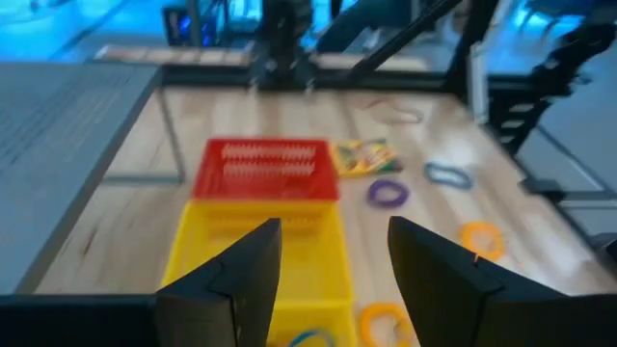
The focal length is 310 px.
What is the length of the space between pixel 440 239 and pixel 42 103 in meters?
0.307

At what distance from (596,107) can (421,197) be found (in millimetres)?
3124

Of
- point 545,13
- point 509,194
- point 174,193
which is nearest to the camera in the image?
point 174,193

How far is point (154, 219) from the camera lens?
36.2 centimetres

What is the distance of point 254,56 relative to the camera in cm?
66.5

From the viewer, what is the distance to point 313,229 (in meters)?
0.342

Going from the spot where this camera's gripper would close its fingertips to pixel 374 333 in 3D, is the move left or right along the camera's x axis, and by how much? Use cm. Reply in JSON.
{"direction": "right", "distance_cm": 4.8}

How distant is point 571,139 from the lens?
7.081 ft

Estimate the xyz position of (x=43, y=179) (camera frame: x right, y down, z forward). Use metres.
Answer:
(-0.162, 0.002, 0.187)

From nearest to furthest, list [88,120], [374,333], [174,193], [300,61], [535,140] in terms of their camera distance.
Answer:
[88,120] < [374,333] < [174,193] < [300,61] < [535,140]

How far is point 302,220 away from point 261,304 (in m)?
0.255

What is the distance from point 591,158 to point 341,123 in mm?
2293

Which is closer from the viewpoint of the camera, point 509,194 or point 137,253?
point 137,253

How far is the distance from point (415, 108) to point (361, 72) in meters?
0.128

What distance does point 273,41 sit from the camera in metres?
0.570

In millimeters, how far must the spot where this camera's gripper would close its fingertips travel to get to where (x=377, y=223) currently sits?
285

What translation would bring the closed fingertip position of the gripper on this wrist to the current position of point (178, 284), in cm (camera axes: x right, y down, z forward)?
(-3.6, 0.2, -4.9)

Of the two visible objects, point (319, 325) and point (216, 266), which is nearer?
point (216, 266)

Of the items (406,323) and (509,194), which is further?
(509,194)

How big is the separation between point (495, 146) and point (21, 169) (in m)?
0.596

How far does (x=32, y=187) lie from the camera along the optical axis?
182 mm

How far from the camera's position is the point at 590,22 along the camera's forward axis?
570 mm

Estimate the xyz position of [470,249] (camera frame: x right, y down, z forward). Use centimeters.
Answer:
(18.5, 8.4, 35.8)

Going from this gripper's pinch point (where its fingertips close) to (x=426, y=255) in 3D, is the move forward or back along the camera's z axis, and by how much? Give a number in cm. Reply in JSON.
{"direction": "back", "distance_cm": 3.0}

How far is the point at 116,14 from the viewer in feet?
10.768

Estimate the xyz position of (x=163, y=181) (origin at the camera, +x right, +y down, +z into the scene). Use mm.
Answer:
(-193, 7, 407)

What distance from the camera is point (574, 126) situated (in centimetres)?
228.7
